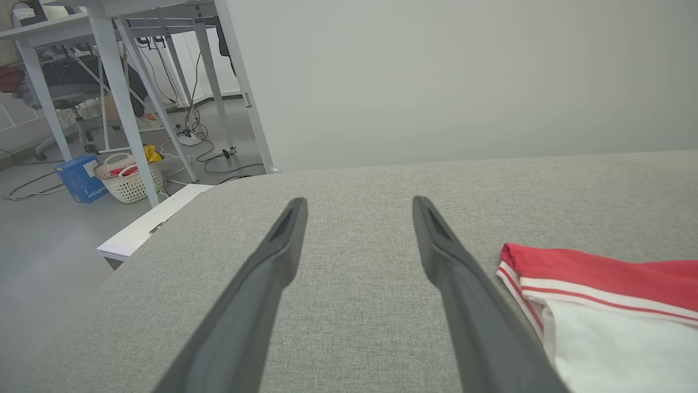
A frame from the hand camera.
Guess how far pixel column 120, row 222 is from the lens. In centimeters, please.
115.3
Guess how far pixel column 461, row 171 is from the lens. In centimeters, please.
40.7
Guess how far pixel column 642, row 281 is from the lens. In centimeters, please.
19.2
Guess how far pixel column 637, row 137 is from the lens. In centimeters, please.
57.5
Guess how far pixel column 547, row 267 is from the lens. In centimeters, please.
21.0
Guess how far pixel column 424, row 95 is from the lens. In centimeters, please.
60.1
